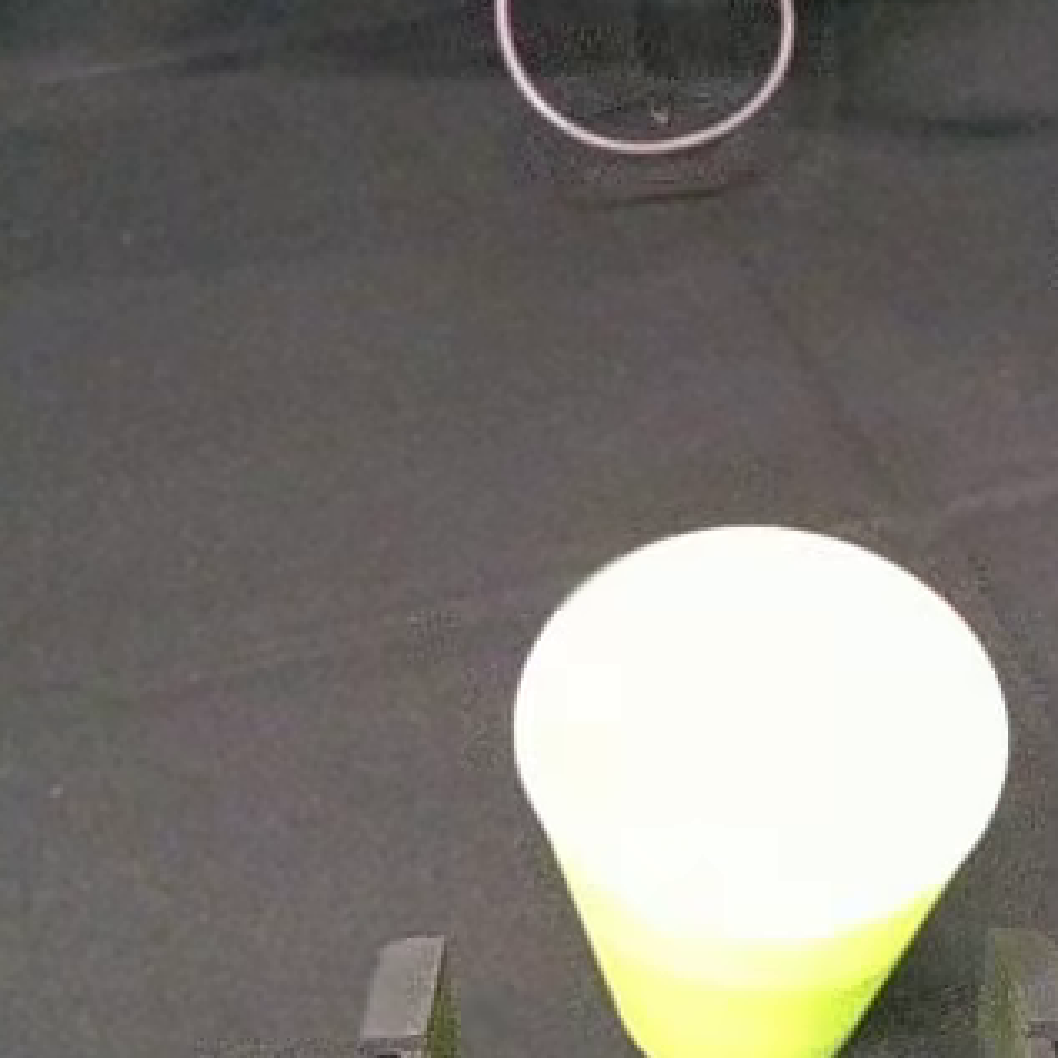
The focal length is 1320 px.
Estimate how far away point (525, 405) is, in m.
0.33
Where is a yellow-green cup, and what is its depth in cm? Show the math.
Position in the image: (682, 789)
Edge pixels: (532, 655), (926, 912)
Apparent span = √((926 − 532)² + (912 − 655)²) = 470 px
Real span ≈ 6.0 cm
Distance from the camera = focal length × real span ÷ apparent span = 1320 × 6.0 ÷ 470 = 16.9 cm
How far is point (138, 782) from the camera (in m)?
0.26
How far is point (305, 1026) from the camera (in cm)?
22.8
